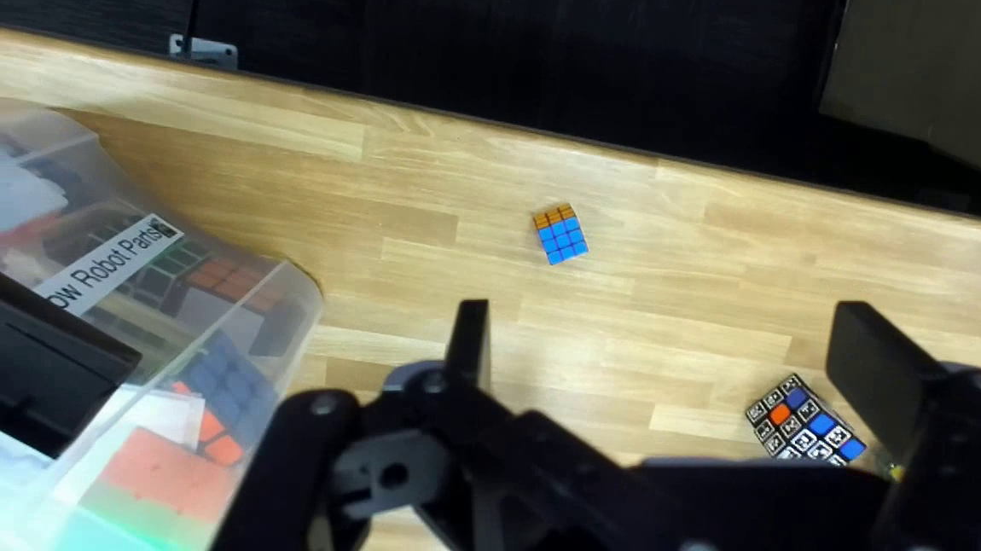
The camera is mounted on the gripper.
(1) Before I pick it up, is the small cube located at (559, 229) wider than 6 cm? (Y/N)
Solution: N
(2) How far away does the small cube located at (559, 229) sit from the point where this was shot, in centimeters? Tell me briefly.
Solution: The camera is separated from the small cube located at (559, 229) by 46.2 cm.
